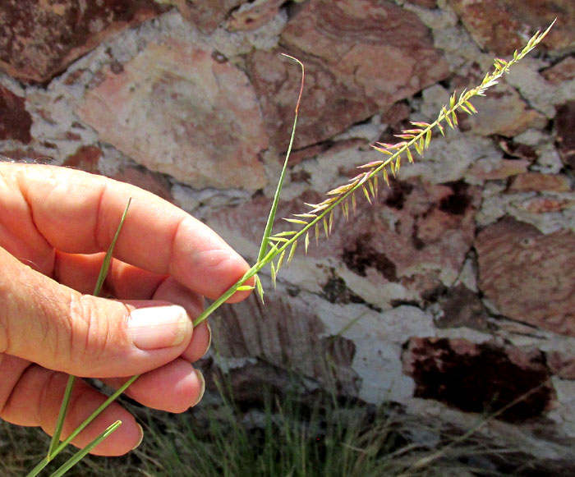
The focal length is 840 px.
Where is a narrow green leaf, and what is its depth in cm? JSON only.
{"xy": [97, 293], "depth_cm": 20.1}
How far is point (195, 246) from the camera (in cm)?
21.8
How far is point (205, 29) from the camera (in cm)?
24.9
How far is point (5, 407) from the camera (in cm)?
23.1
